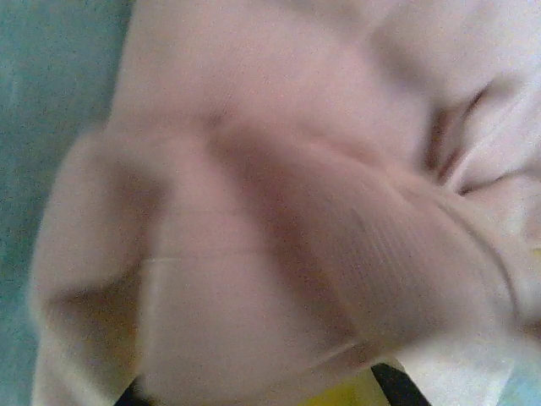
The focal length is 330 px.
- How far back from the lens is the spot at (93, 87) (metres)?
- 0.066 metres.
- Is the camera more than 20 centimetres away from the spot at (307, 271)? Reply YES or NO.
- NO.
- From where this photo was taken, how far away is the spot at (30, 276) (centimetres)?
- 7.7 centimetres.
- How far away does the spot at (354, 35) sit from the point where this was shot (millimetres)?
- 81 millimetres.
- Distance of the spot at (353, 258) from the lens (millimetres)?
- 76 millimetres.
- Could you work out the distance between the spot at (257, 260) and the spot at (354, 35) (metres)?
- 0.059 metres.
